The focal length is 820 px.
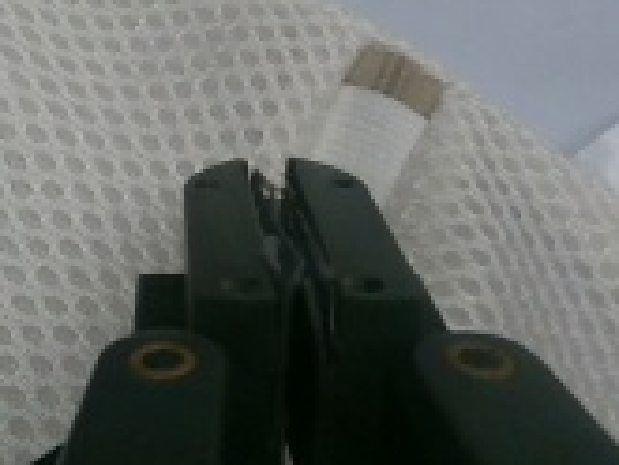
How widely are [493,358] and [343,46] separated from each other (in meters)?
0.049

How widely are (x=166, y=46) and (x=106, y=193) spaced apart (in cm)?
2.3

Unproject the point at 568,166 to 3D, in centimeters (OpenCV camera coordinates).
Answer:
(3.1, -0.8, 10.4)

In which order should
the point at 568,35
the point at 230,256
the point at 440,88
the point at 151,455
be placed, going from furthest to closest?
1. the point at 568,35
2. the point at 440,88
3. the point at 230,256
4. the point at 151,455

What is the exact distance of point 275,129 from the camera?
0.329 feet

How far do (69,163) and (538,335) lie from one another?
58mm

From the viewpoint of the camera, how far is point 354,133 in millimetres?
100

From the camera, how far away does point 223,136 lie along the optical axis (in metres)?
0.100

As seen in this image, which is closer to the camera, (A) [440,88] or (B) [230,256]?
(B) [230,256]

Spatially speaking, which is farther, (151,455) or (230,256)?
(230,256)

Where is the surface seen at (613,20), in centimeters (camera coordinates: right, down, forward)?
(5.3, -3.8, 15.1)

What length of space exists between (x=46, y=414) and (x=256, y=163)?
3.8cm

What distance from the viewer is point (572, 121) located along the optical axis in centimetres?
14.0

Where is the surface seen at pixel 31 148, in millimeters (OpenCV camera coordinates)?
(-33, -10, 93)

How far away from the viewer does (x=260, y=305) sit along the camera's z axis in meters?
0.077

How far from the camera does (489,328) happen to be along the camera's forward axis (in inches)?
3.81

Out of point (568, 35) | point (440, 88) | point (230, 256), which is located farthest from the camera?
point (568, 35)

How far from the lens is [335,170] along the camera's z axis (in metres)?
0.095

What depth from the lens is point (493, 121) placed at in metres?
0.104

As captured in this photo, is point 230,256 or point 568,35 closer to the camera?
point 230,256

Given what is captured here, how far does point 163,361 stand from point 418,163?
0.145 ft

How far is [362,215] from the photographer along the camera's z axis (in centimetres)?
8.8

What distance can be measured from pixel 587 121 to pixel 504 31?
0.067 ft
